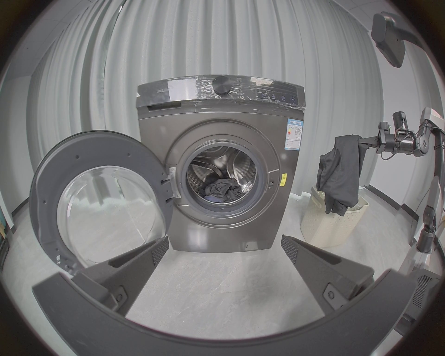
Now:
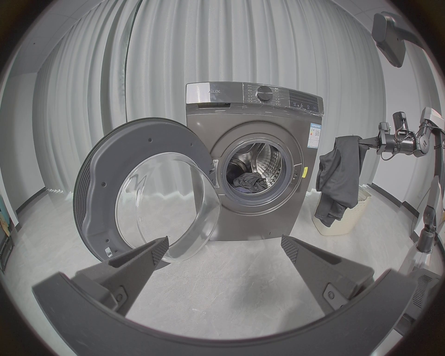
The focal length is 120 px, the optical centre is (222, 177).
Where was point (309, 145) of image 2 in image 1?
[286, 147]
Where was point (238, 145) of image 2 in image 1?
[196, 150]
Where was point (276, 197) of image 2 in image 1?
[250, 208]
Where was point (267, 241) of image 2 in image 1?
[244, 254]
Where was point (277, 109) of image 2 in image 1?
[240, 103]
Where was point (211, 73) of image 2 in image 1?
[188, 72]
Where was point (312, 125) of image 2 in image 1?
[290, 121]
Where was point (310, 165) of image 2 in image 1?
[290, 171]
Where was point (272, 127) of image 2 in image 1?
[236, 126]
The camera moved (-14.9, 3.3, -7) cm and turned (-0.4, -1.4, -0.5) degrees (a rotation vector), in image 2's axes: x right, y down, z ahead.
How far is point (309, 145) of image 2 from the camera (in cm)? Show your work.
Match in image 1: (286, 147)
Lens distortion: too large to triangulate
Estimated depth: about 47.1 cm
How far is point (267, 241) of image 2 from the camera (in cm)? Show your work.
Match in image 1: (244, 254)
Lens distortion: too large to triangulate
Estimated depth: about 71.7 cm
